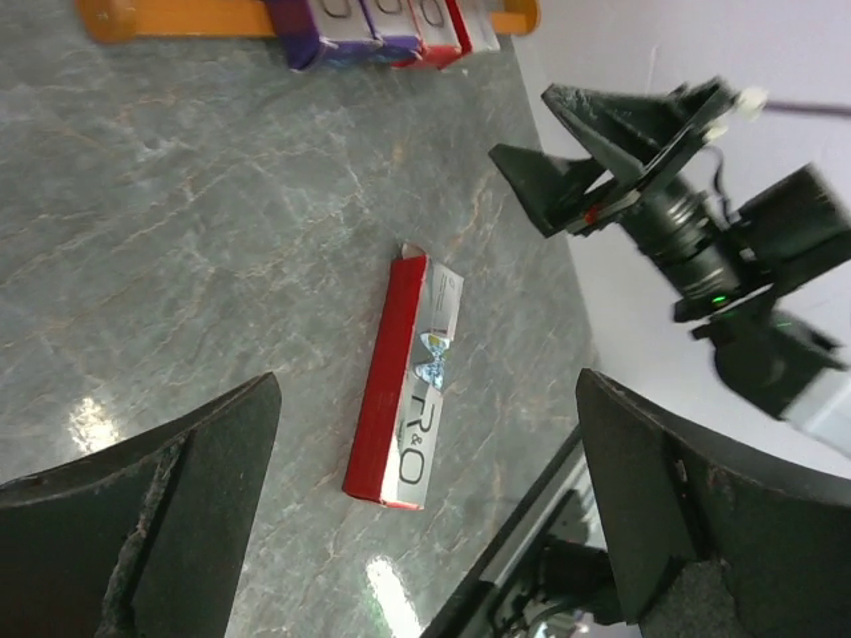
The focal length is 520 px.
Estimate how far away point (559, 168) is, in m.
0.428
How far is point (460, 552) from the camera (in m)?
0.465
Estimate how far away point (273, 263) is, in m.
0.349
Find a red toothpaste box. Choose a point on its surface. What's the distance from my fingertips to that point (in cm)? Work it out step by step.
Where the fingertips would meet: pixel (427, 386), depth: about 14.9 cm
Red toothpaste box: pixel (388, 472), depth: about 35.4 cm
Ahead = object depth - fingertip depth = 35.4 - 14.9 = 20.5 cm
Right of the fingertips: about -2.8 cm
Down from the fingertips: about 8.4 cm
Straight-line distance = sqrt(ahead^2 + right^2 + down^2) = sqrt(20.5^2 + (-2.8)^2 + 8.4^2) = 22.3 cm
